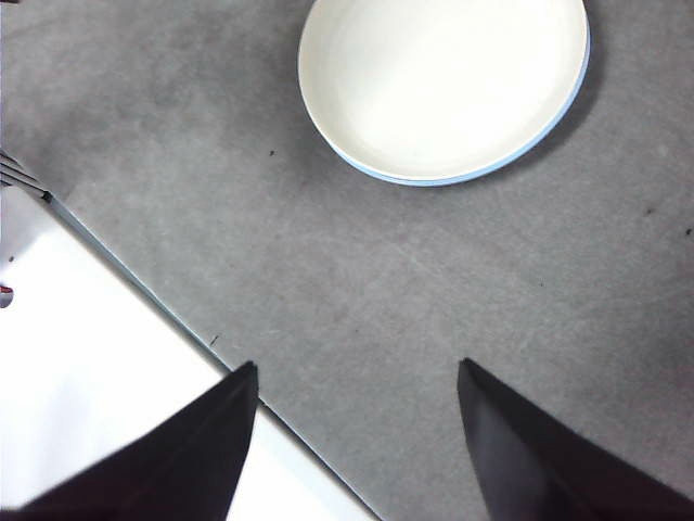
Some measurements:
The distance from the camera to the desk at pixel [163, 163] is 438 mm.
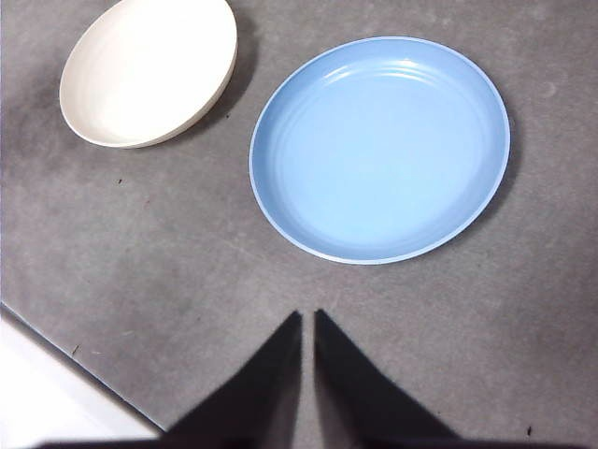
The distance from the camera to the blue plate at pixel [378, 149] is 348 mm.
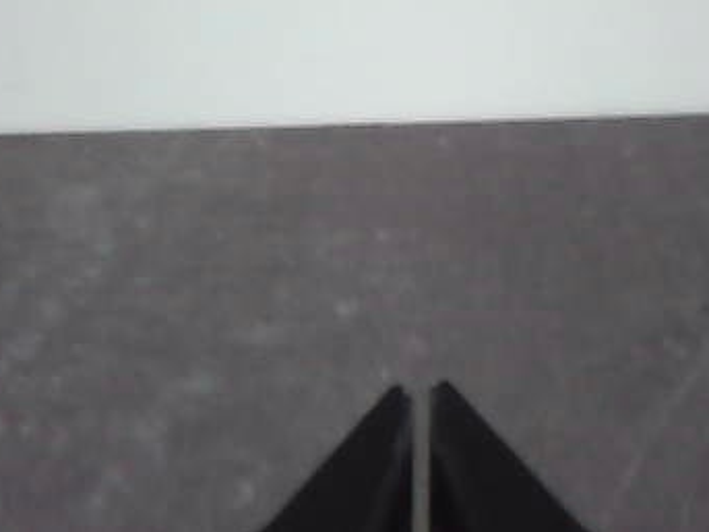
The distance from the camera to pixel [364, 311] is 494 mm.
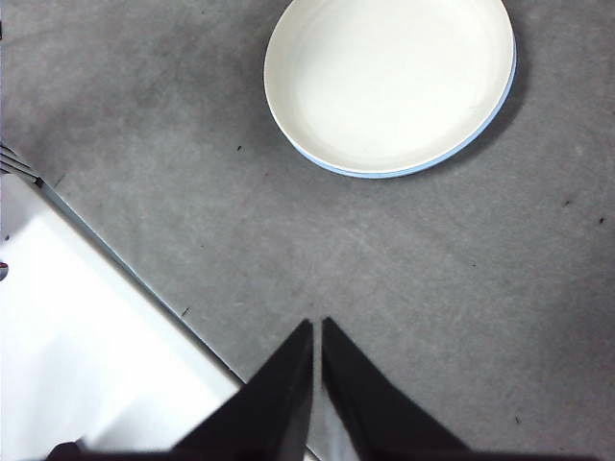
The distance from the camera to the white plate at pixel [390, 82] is 374 mm.
